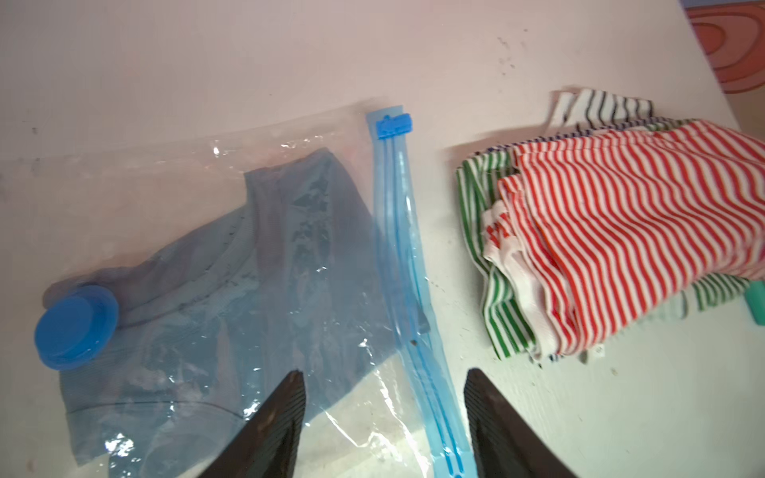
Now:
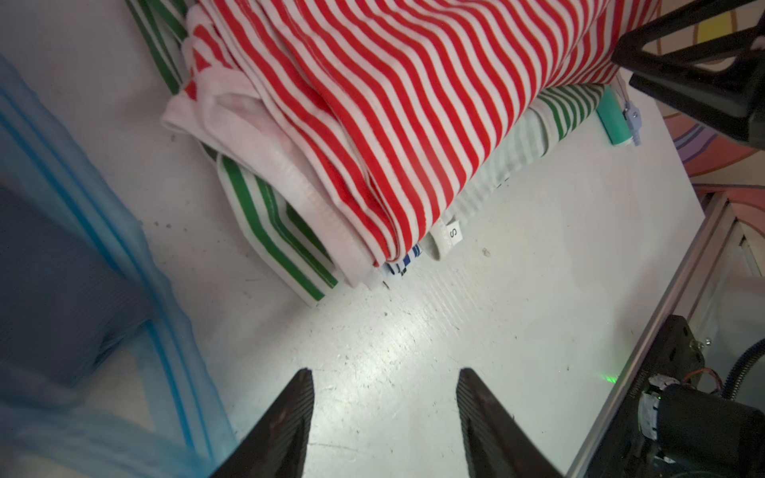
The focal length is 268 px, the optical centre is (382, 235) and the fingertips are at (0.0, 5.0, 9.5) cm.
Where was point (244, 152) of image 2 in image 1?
[515, 278]
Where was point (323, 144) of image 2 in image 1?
[553, 284]
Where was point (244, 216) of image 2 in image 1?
[492, 298]
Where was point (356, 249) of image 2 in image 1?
[551, 340]
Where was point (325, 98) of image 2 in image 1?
[556, 261]
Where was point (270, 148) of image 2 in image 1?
[525, 278]
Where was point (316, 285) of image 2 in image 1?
[508, 348]
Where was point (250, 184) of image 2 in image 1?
[500, 285]
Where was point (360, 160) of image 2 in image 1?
[571, 298]
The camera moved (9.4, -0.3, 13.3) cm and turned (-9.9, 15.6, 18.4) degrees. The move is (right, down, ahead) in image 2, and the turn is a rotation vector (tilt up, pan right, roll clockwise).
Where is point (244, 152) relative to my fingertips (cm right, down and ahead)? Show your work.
Same point in image 1: (515, 278)
Lens distortion: small
Without the rotation = (515, 278) rotated by (9.9, -15.6, -18.4) degrees = (433, 201)
Parallax in x = 433 - 244 = 189 px
Pixels from centre = 433 - 382 = 51 px
Depth = (focal length * move right - pixels from centre * move ahead) / parallax = (268 * 9.4 - 51 * 13.3) / 189 = (2519.2 - 678.3) / 189 = 1840.9 / 189 = 9.7 cm
Right of the camera ≈ -5.0 cm
Down from the camera ≈ -2.8 cm
From the fingertips = (right, down, depth) - fingertips = (-5.0, -2.8, 9.7) - (0.0, 5.0, 9.5) = (-5.0, -7.8, 0.2) cm
Is that point where the fingertips would close? no
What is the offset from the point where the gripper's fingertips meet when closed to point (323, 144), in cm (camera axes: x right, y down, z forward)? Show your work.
Same point in image 1: (553, 284)
Lens distortion: small
Without the rotation = (553, 284) rotated by (9.9, -15.6, -18.4) degrees = (463, 196)
Parallax in x = 463 - 323 = 140 px
Pixels from centre = 463 - 382 = 81 px
Depth = (focal length * move right - pixels from centre * move ahead) / parallax = (268 * 9.4 - 81 * 13.3) / 140 = (2519.2 - 1077.3) / 140 = 1441.9 / 140 = 10.3 cm
Right of the camera ≈ -2.3 cm
Down from the camera ≈ -3.3 cm
From the fingertips = (right, down, depth) - fingertips = (-2.3, -3.3, 10.3) - (0.0, 5.0, 9.5) = (-2.3, -8.3, 0.8) cm
Is that point where the fingertips would close? no
